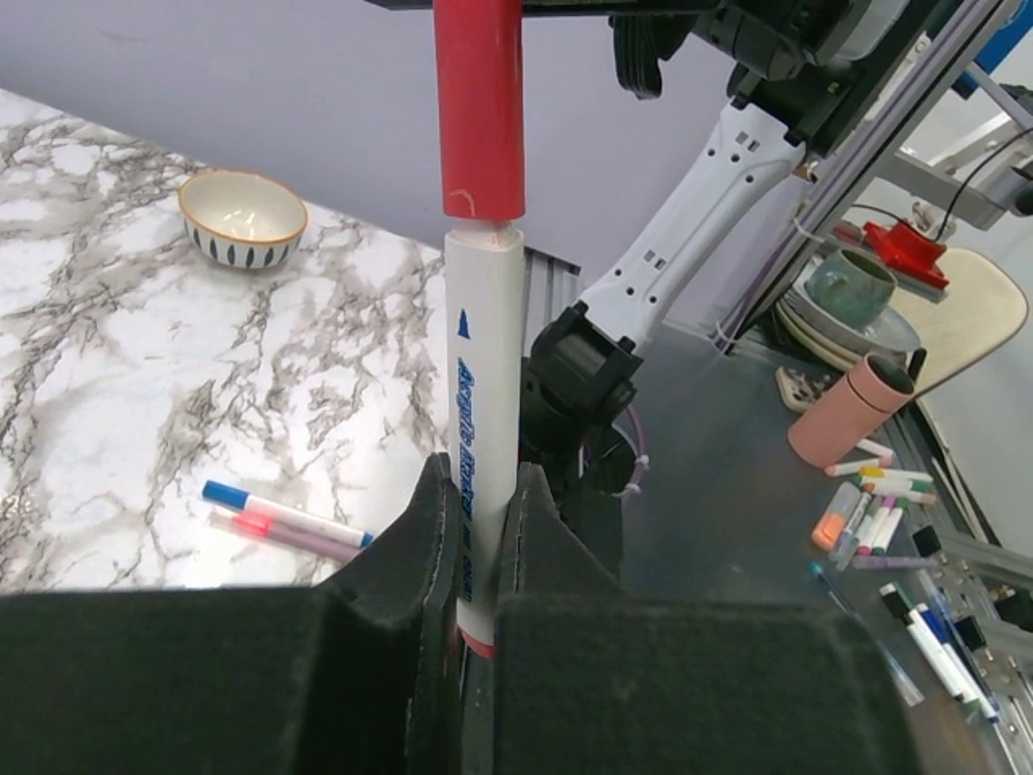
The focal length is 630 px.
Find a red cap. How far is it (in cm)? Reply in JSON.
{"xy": [480, 107], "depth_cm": 8.5}
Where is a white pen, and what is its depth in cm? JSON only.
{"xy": [486, 388], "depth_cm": 10.4}
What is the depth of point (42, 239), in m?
0.542
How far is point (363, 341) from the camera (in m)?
0.607
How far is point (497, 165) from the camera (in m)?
0.088
